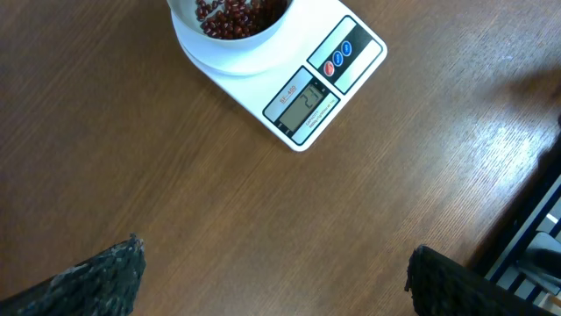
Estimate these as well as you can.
Q: Along the tool's pointing axis, how far past the tip is the scale at (293, 77)?
A: Approximately 9.4 inches
Q: Estimate the sideways and vertical offset of the scale at (293, 77) from the gripper's line of sight.
A: 0.5 inches to the right, 0.6 inches up
Q: Report the distance the bowl at (242, 43) lies ahead of the fingertips along the gripper's heading.
A: Approximately 7.9 inches
